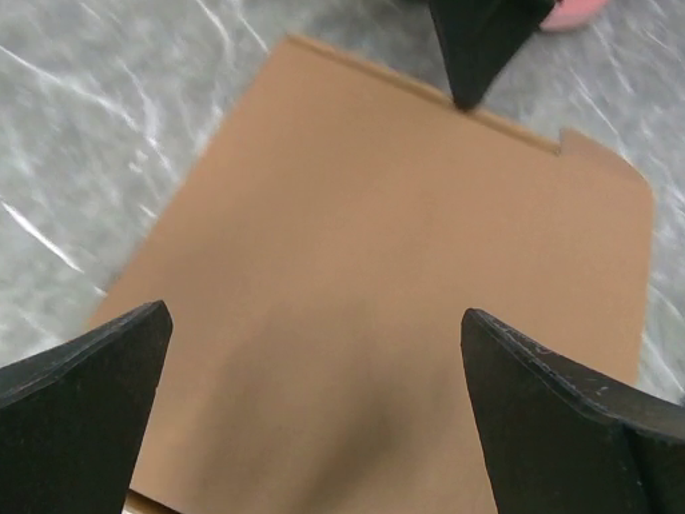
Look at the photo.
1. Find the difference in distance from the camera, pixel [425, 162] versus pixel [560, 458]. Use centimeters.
It's 20.9 cm deeper.
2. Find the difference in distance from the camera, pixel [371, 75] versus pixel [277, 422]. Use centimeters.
It's 9.1 cm deeper.
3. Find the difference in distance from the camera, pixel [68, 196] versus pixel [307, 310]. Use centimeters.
It's 6.2 cm deeper.
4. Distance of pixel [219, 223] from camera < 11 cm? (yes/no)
No
